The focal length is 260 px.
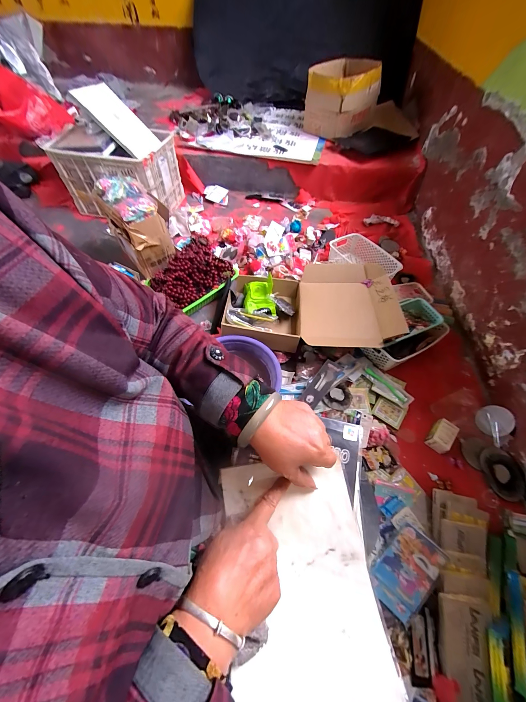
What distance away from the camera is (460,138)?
3.813 ft

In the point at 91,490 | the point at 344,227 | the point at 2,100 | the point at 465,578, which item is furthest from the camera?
the point at 2,100

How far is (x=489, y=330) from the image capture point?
0.893m

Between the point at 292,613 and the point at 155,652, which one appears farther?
the point at 292,613

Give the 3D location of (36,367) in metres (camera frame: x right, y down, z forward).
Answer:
(-0.144, 0.011, 0.168)

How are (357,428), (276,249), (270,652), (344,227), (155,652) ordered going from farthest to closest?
(344,227) > (276,249) > (357,428) > (270,652) > (155,652)

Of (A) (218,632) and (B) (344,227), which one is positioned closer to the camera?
(A) (218,632)

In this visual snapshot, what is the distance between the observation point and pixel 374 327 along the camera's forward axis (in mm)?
1007

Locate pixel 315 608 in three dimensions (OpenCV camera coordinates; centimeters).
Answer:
(5.7, 28.1, 28.9)

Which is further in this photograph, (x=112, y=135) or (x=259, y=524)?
(x=112, y=135)

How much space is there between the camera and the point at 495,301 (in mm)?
879

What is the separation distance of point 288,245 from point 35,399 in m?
1.185

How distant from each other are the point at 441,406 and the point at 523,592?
45.8 cm

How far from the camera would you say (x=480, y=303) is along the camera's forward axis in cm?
94.2

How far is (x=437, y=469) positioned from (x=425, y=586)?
0.969 feet

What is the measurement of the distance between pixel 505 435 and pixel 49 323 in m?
1.091

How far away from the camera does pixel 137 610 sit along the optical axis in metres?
0.198

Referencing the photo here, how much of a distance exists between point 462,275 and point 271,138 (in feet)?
5.008

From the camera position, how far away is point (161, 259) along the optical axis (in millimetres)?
1139

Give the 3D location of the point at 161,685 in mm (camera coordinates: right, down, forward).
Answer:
(-72, 237, 188)

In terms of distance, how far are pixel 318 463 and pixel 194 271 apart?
907mm

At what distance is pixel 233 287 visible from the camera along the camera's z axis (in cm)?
111.9

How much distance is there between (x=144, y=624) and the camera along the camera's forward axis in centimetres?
20.3
